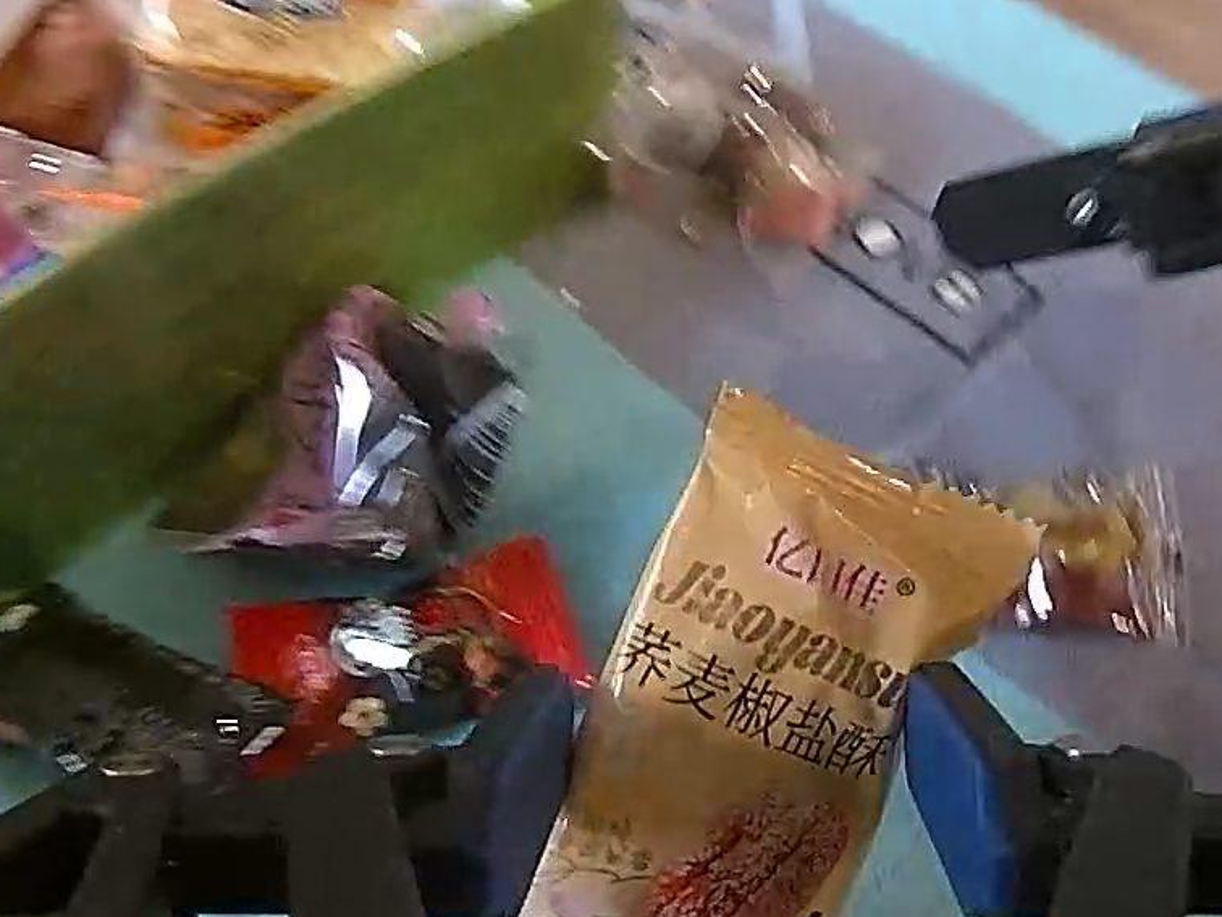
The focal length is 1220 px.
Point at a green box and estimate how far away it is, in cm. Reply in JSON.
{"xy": [133, 364], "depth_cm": 21.5}
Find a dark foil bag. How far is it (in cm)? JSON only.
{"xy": [391, 429], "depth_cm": 21.6}
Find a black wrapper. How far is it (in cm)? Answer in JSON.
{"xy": [101, 704], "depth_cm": 19.2}
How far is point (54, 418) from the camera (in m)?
0.20
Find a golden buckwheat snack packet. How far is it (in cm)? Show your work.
Location: (755, 720)
Edge pixels: (603, 670), (884, 797)
Span in the image = √((884 - 603)² + (797 - 670)²) = 308 px
True span ≈ 3.4 cm
Distance = focal length × true span / span in the image = 1220 × 3.4 / 308 = 13.5 cm
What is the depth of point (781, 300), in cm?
29.2
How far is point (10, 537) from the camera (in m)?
0.21
